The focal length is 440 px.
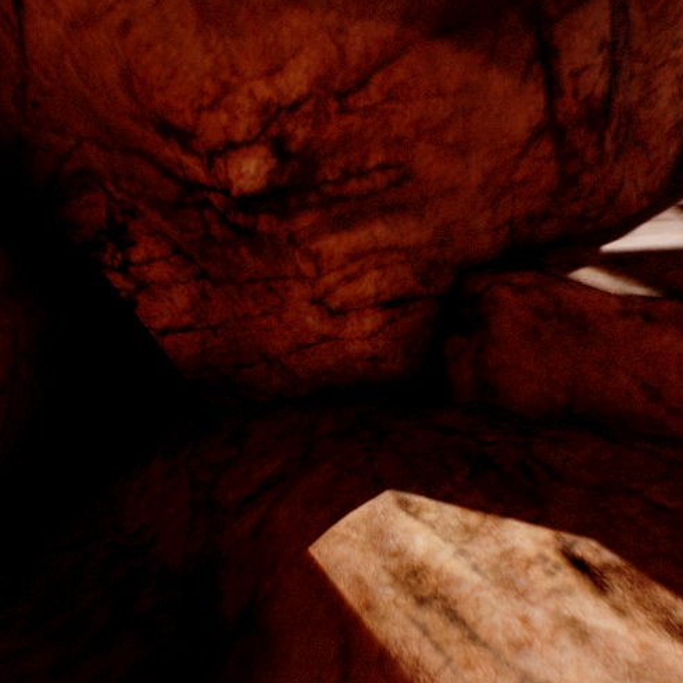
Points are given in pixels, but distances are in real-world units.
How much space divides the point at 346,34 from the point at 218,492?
5197 mm

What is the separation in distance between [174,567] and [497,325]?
15.0ft

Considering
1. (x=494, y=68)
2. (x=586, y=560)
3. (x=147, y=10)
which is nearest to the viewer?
(x=586, y=560)

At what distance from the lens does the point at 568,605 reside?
3144 mm

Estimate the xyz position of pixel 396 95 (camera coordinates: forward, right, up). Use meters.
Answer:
(4.57, 0.56, 2.50)

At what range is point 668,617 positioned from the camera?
297 centimetres

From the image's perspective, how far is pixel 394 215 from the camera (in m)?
5.22

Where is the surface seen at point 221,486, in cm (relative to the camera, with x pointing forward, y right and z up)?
(552, -148, -181)

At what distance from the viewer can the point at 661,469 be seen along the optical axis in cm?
391

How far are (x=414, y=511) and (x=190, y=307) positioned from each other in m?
4.31

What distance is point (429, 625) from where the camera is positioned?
3.24 m

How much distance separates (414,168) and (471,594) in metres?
4.24

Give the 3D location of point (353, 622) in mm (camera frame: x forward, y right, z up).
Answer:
(3417, 95, -2202)

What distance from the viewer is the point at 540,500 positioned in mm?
3976

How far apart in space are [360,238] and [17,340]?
4.45m

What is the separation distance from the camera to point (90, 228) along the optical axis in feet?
20.3

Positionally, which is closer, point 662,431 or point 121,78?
point 662,431

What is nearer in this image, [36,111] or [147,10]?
[147,10]

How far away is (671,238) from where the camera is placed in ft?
17.3

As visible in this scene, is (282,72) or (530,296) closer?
(282,72)

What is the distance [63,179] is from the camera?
19.6ft

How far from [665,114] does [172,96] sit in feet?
21.4

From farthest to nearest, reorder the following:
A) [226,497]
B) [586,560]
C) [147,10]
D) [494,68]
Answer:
[226,497] > [494,68] > [147,10] > [586,560]
